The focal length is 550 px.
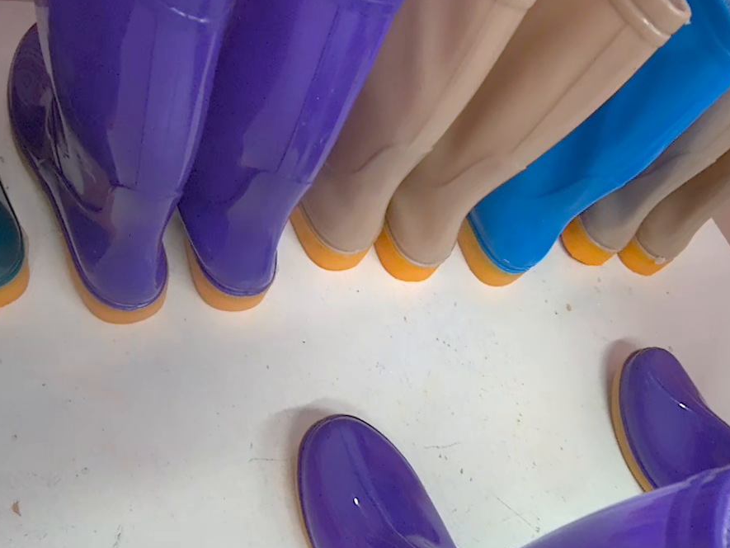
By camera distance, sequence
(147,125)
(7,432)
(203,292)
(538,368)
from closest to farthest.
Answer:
(147,125)
(7,432)
(203,292)
(538,368)

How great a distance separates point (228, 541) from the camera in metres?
0.337

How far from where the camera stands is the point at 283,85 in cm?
25.9

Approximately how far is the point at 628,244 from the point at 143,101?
54.0 cm

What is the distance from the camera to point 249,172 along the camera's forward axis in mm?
313

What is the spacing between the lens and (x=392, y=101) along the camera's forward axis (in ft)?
1.132

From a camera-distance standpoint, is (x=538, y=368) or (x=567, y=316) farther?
(x=567, y=316)

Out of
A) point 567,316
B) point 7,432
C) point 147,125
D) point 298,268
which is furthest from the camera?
point 567,316

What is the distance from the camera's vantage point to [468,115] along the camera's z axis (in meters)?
0.393

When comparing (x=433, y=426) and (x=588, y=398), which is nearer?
(x=433, y=426)

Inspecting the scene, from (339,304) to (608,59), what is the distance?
0.815ft

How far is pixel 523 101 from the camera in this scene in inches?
14.24

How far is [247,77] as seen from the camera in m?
0.272

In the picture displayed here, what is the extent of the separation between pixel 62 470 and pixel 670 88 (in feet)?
1.439

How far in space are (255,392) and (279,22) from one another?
240 mm

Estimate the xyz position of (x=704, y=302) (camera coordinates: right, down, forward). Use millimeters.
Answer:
(395, 34, 642)

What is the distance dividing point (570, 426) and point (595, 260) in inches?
7.64

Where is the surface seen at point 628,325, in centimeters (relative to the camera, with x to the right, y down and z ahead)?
(27.7, 5.3, 57.7)

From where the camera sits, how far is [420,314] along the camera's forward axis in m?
0.488

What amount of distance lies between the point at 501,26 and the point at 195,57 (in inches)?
6.17

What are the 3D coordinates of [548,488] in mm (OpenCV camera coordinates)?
(153, 167, 439)

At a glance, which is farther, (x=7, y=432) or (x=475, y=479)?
(x=475, y=479)

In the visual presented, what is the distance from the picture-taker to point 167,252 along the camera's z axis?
0.431m
